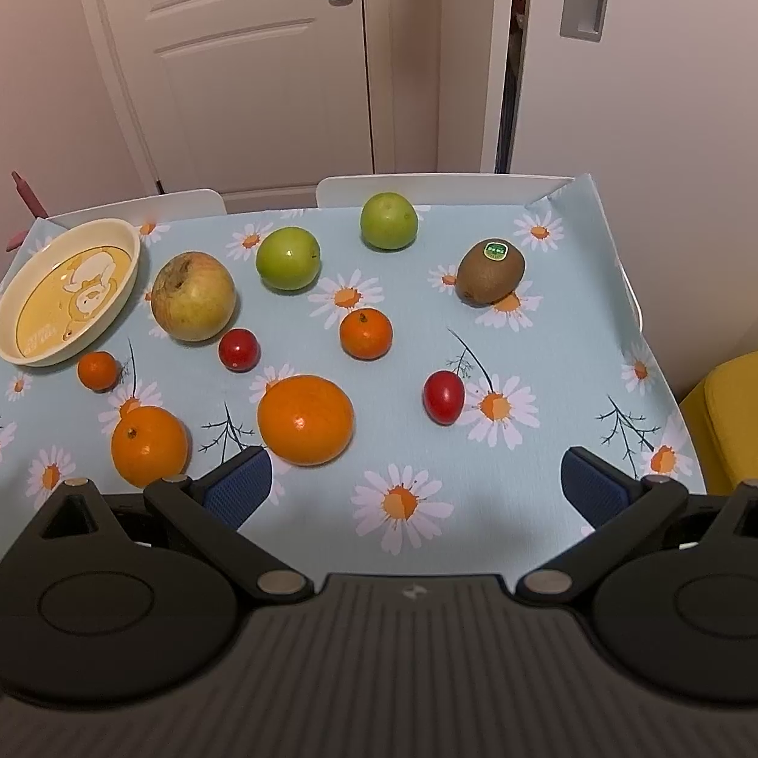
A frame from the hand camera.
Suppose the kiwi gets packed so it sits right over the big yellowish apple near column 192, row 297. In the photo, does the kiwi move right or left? Left
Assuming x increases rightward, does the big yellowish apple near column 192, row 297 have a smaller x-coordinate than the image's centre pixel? Yes
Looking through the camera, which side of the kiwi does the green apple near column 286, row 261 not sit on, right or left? Right
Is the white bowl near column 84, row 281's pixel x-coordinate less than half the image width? Yes
